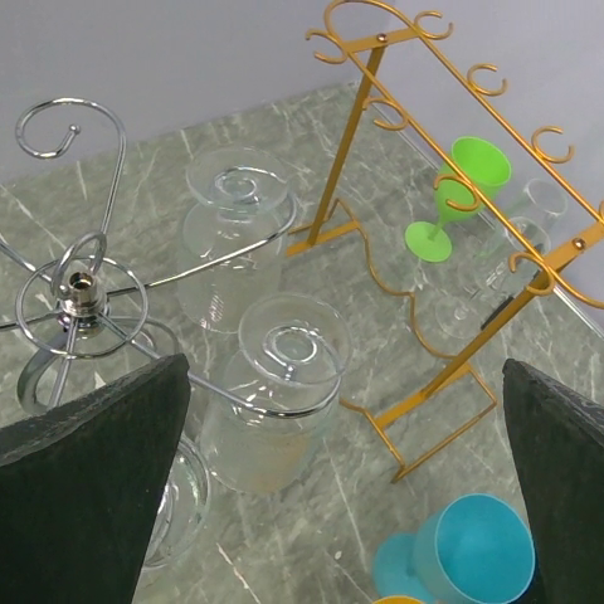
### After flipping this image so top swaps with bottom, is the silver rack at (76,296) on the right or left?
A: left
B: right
A

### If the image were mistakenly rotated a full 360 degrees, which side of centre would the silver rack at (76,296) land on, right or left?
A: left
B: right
A

